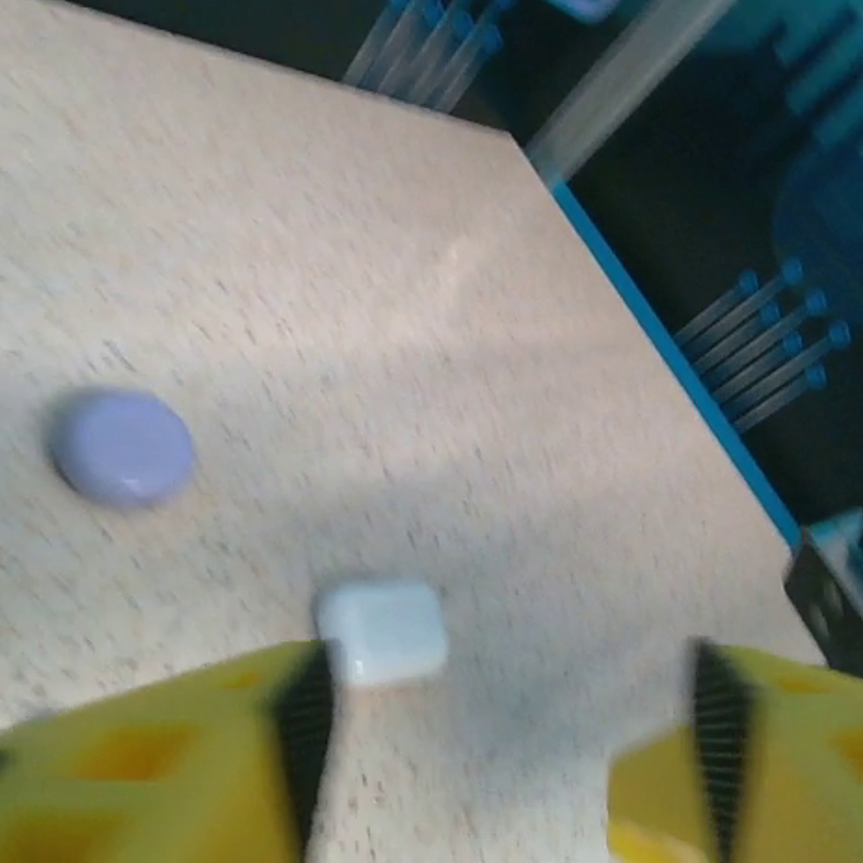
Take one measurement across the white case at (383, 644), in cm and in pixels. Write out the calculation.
Actual size ≈ 4.6 cm
Edges: (372, 576), (390, 685)
Size in the image = √((390 - 372)² + (685 - 576)²) = 110 px
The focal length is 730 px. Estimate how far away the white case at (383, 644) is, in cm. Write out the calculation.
Distance from the camera = focal length × actual size / size in the image = 730 × 4.6 / 110 = 30.5 cm
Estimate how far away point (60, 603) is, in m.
0.250
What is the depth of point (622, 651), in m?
0.424
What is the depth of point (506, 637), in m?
0.373
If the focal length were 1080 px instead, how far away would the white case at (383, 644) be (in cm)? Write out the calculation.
Distance from the camera = focal length × actual size / size in the image = 1080 × 4.6 / 110 = 45.2 cm
